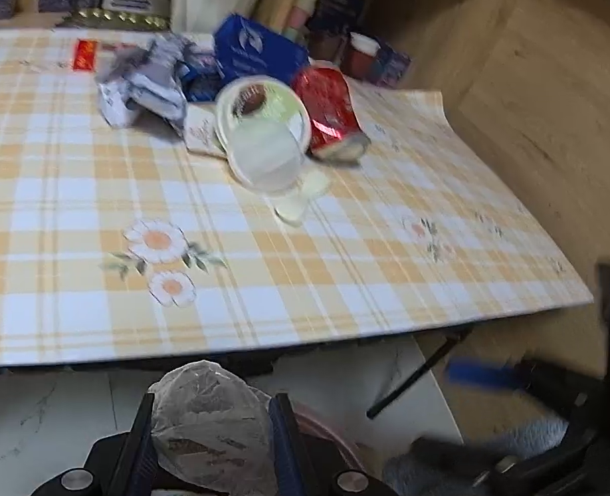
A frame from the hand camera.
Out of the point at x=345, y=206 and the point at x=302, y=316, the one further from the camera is the point at x=345, y=206.
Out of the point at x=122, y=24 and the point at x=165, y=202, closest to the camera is the point at x=165, y=202.
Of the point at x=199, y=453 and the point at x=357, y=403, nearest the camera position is the point at x=199, y=453.
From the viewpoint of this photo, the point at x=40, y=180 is 9 inches away.
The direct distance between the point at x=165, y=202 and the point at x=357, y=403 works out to 28 inches.
